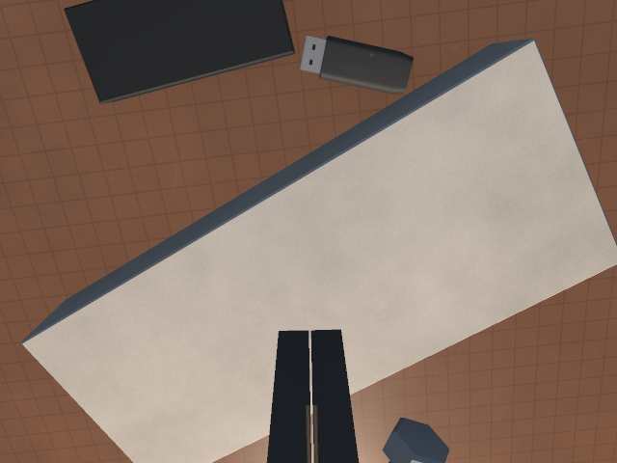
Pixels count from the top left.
The distance separating the plug seen at 357,64 and the box seen at 342,252 is roughly 82 millimetres.
The camera sees the plug seen at 357,64 at a depth of 198 millimetres.
From the viewpoint of this photo, the box seen at 342,252 is 190 millimetres away.
